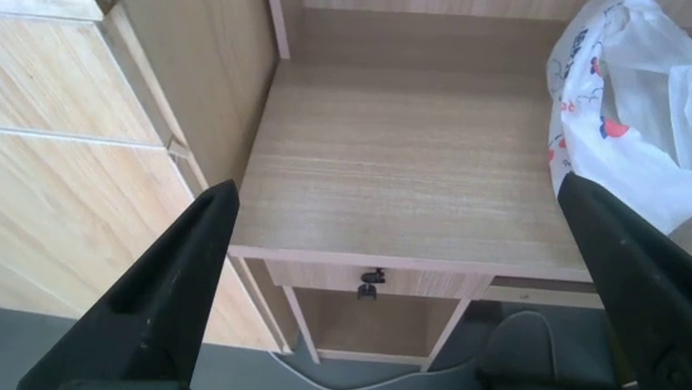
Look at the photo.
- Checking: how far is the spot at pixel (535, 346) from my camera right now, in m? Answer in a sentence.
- I'd estimate 0.992 meters.
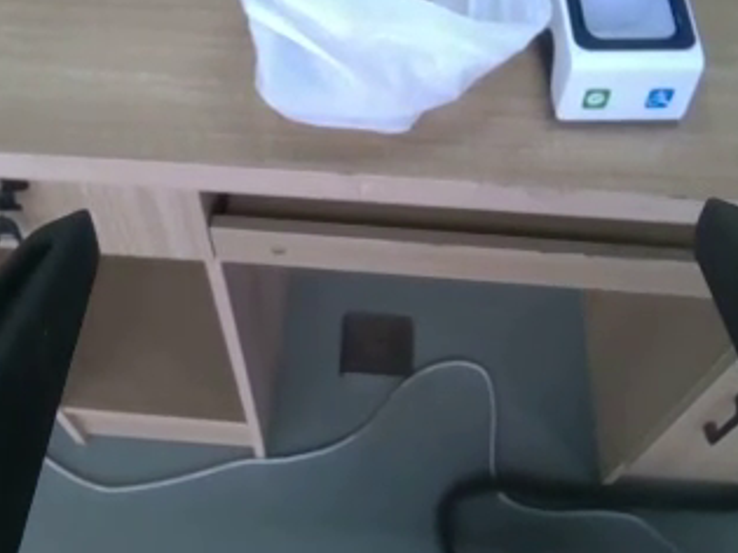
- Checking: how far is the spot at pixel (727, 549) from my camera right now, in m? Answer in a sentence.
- I'd estimate 1.080 meters.
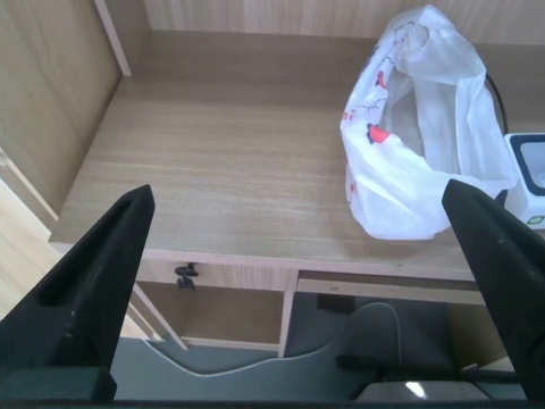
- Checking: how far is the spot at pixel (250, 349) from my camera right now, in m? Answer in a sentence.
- I'd estimate 0.999 meters.
